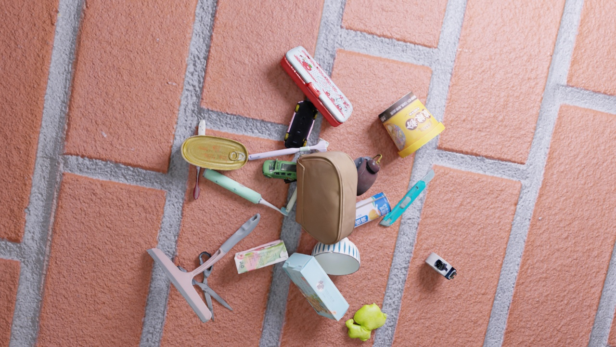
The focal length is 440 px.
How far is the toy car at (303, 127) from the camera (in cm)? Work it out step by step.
Edges: (309, 101), (291, 147)
Actual size ~ 11.6 cm
Apparent size = sqrt((309 - 291)**2 + (147 - 101)**2) = 49 px
Distance = focal length * actual size / apparent size = 440 * 11.6 / 49 = 104.2 cm
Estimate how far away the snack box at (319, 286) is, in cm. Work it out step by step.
Edges: (291, 254), (340, 319)
Actual size ~ 18.8 cm
Apparent size = sqrt((340 - 291)**2 + (319 - 254)**2) = 81 px
Distance = focal length * actual size / apparent size = 440 * 18.8 / 81 = 102.1 cm
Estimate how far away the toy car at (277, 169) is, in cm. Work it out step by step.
Edges: (262, 168), (296, 172)
Actual size ~ 8.0 cm
Apparent size = sqrt((296 - 262)**2 + (172 - 168)**2) = 34 px
Distance = focal length * actual size / apparent size = 440 * 8.0 / 34 = 103.5 cm
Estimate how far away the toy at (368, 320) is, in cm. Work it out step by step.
Edges: (349, 337), (380, 308)
Actual size ~ 10.4 cm
Apparent size = sqrt((380 - 349)**2 + (337 - 308)**2) = 42 px
Distance = focal length * actual size / apparent size = 440 * 10.4 / 42 = 109.0 cm
